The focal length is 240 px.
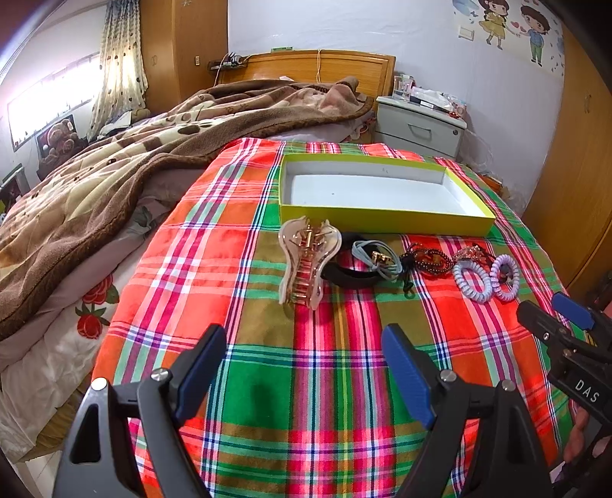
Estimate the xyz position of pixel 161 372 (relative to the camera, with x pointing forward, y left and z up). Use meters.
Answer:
(0.069, 0.052, -0.040)

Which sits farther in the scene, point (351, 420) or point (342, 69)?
point (342, 69)

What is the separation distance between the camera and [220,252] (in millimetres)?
218

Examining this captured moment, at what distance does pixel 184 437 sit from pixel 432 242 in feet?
0.955

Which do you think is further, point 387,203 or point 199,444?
point 387,203

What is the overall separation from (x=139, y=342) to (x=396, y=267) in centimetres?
22.6

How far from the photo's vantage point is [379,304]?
7.26 inches

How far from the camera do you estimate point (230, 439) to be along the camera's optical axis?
0.355 feet

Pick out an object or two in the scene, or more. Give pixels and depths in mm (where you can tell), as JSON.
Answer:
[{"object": "brown blanket", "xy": [96, 172]}, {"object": "black band", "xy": [350, 274]}, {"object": "yellow-green box", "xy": [383, 220], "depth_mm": 232}, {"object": "plaid cloth", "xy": [268, 383], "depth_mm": 136}, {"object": "grey cord", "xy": [377, 259]}]

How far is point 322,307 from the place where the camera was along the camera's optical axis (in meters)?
0.184

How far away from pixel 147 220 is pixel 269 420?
432 mm

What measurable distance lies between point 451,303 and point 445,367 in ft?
0.210

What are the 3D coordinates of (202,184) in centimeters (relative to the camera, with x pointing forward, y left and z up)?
(32.6, 15.5, 12.2)

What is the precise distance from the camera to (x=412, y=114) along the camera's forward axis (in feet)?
2.489

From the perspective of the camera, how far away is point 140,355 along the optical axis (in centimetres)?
13.9

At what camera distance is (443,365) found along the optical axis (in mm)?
141

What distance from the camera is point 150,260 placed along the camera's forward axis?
0.211 m

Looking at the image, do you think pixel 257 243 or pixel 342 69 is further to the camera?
pixel 342 69
